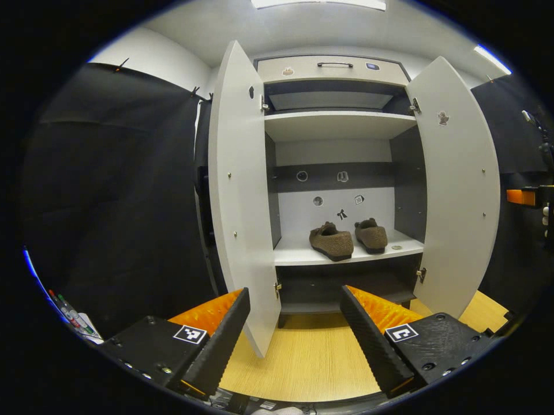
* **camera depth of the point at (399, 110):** 47 cm
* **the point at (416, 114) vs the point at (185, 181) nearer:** the point at (416, 114)
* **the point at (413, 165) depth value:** 47 cm
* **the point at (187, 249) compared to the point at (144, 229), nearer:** the point at (144, 229)
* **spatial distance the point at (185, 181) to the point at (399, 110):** 110 cm
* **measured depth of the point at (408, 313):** 7 cm
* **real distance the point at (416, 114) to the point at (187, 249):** 125 cm
